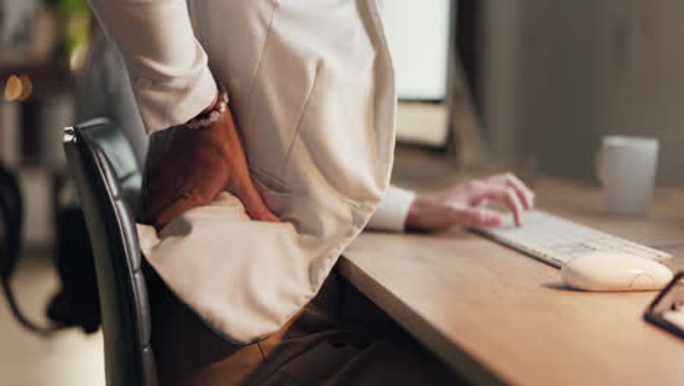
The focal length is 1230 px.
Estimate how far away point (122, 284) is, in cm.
127.3
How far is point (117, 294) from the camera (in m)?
1.28
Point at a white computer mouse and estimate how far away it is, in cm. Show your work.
Position in the image: (614, 272)
Endpoints: (561, 271), (671, 275)
Apparent span = sqrt((671 - 561)^2 + (275 - 271)^2) = 110 px
Real span ≈ 10.6 cm
Distance = focal length * real span / apparent span = 1230 * 10.6 / 110 = 118.5 cm
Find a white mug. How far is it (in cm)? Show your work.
Position in the image: (627, 173)
Endpoints: (627, 136), (627, 214)
Apparent span = 214 - 136 = 78 px
Real span ≈ 10.6 cm
Distance = focal length * real span / apparent span = 1230 * 10.6 / 78 = 167.2 cm
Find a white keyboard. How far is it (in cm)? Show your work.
Position in the image: (561, 239)
Endpoints: (471, 228), (671, 256)
Apparent span = sqrt((671 - 471)^2 + (256 - 228)^2) = 202 px
Real span ≈ 23.4 cm
Distance = focal length * real span / apparent span = 1230 * 23.4 / 202 = 142.5 cm
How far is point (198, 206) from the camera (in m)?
1.34
